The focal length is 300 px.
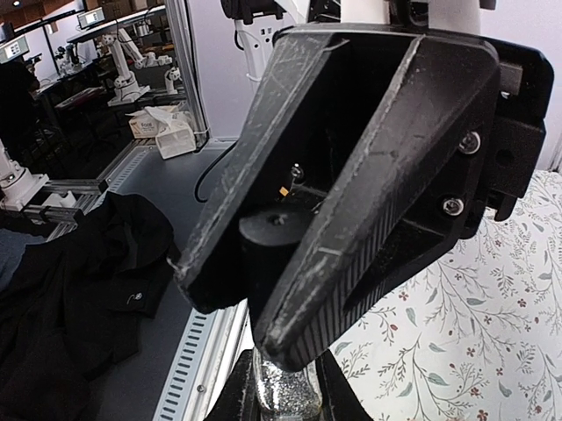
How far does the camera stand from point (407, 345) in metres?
0.35

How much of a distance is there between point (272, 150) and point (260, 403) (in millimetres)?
61

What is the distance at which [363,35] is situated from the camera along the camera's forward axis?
7.3 centimetres

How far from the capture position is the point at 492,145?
3.23 inches

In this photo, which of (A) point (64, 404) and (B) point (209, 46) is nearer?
(A) point (64, 404)

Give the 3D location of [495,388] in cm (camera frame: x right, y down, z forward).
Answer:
(28.0, 23.5, 27.2)

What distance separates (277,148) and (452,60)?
0.04 m

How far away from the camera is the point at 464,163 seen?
70mm

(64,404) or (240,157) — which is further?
(64,404)

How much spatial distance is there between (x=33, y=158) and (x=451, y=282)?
3.61 metres

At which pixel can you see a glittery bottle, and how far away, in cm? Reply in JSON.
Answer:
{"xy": [283, 386], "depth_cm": 7.0}

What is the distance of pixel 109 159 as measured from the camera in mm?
2529

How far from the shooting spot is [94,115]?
3165 mm

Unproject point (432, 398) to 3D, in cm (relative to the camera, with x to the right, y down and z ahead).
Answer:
(18.6, 23.5, 28.6)

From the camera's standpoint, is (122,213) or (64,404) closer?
(64,404)

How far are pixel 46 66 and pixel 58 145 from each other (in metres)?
1.04

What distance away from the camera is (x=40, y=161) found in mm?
2517

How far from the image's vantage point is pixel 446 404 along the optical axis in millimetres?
275
